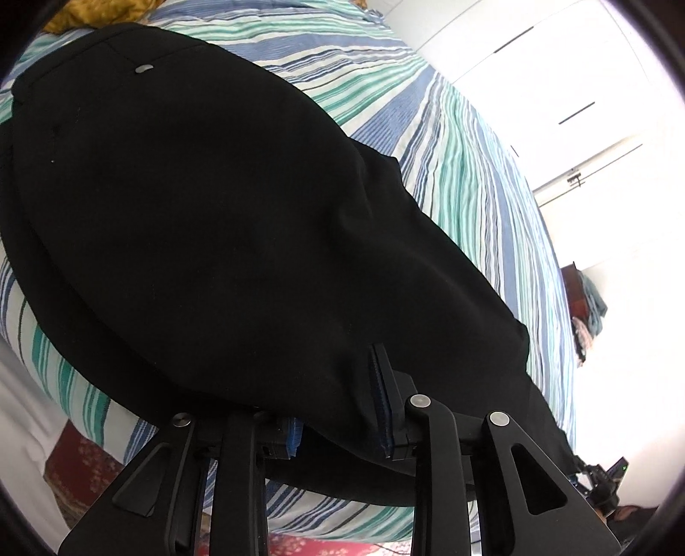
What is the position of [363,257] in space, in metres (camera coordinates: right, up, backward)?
(0.014, 0.015, -0.153)

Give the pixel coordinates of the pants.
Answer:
[206, 205]

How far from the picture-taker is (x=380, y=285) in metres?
0.156

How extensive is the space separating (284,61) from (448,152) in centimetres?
31.7

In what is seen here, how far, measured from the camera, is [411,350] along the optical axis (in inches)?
6.25

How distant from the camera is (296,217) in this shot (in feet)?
0.450

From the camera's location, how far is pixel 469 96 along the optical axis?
1502 millimetres

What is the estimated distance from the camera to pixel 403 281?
0.163m

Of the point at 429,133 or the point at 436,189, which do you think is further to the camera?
the point at 429,133

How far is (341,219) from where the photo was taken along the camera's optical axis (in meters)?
0.154

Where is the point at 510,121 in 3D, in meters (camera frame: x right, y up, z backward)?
(1.374, 1.304, -1.496)

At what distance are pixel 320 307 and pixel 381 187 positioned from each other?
12.6 cm

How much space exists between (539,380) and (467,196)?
1.125 ft

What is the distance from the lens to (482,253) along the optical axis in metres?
0.335

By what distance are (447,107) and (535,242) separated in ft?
1.631

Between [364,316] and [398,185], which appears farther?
[398,185]

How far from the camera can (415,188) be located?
269mm

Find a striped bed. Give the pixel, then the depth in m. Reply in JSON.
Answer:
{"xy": [471, 180], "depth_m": 0.423}

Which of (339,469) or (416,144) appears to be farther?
(416,144)
